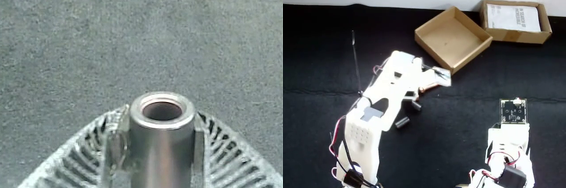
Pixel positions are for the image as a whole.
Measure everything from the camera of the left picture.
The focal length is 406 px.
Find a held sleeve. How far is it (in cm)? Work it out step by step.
Pixel: (160, 175)
Edge pixels: (127, 154), (193, 161)
Size in pixels = sqrt((193 - 127)^2 + (161 - 154)^2) = 66 px
True size: about 2.0 cm
Depth = focal length * true size / size in pixels = 406 * 2.0 / 66 = 12.3 cm
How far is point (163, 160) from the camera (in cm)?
12.0
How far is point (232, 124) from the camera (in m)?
0.240
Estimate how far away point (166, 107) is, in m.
0.127
